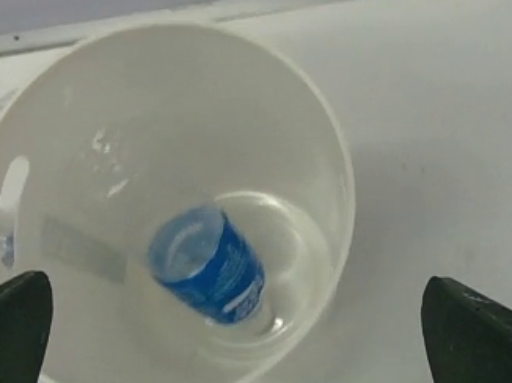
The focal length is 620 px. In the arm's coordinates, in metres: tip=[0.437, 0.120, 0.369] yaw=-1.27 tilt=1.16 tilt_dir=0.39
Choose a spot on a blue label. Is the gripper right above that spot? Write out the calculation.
Blue label: at (211, 266)
Spot straight below the gripper: (291, 332)
Offset right in the image: about -0.067 m
Offset up in the image: about 0.054 m
Image right, in the arm's axes = (cos(yaw), sin(yaw)) = (cos(-1.27), sin(-1.27)) = (0.296, -0.955)
Image up, in the arm's axes = (-sin(yaw), cos(yaw)) = (0.955, 0.296)
Move = offset right * image right + offset up * image up = -0.067 * (0.296, -0.955) + 0.054 * (0.955, 0.296) = (0.032, 0.080) m
Goal = tip + move = (0.437, 0.120) + (0.032, 0.080) = (0.469, 0.200) m
Distance to move = sqrt(0.032^2 + 0.080^2) = 0.086 m
Lined up (within 0.02 m)? 0.086 >= 0.02, so no
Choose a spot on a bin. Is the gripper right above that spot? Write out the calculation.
Bin: at (110, 118)
Spot straight below the gripper: (291, 332)
Offset right in the image: about -0.111 m
Offset up in the image: about 0.129 m
Image right, in the arm's axes = (cos(yaw), sin(yaw)) = (cos(-1.27), sin(-1.27)) = (0.296, -0.955)
Image up, in the arm's axes = (-sin(yaw), cos(yaw)) = (0.955, 0.296)
Move = offset right * image right + offset up * image up = -0.111 * (0.296, -0.955) + 0.129 * (0.955, 0.296) = (0.090, 0.144) m
Goal = tip + move = (0.437, 0.120) + (0.090, 0.144) = (0.527, 0.264) m
Distance to move = sqrt(0.090^2 + 0.144^2) = 0.170 m
Lined up (within 0.02 m)? 0.170 >= 0.02, so no
